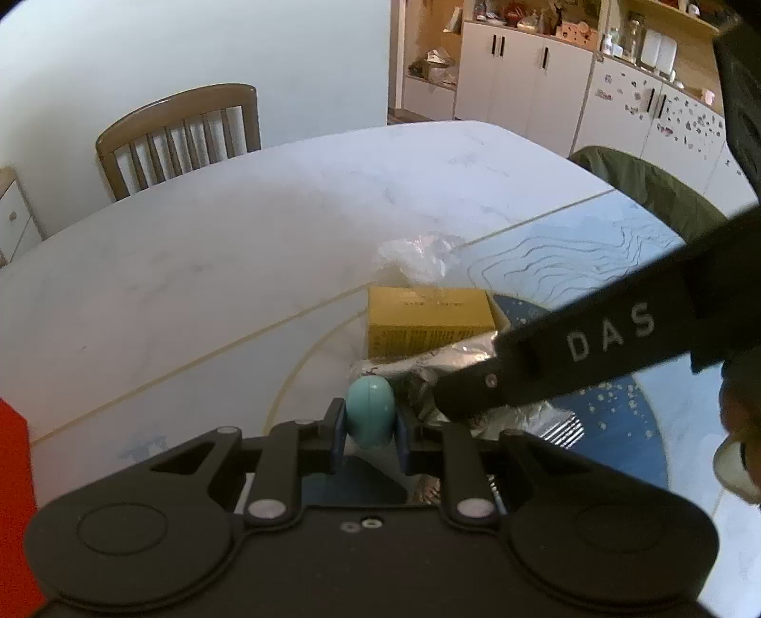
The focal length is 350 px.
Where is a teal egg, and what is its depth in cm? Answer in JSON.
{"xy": [371, 408], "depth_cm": 12.4}
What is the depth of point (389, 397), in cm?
12.8
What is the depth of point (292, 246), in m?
0.33
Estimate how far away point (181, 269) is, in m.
0.27
